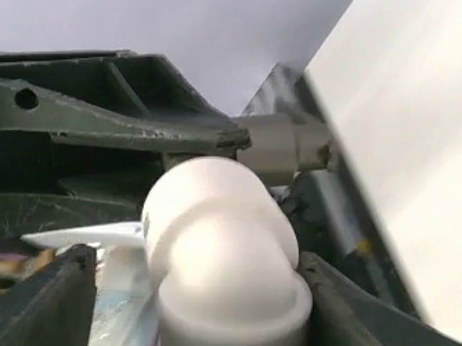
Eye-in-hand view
The white elbow fitting at [234, 299] lies roughly 42 millimeters from the fingertips.
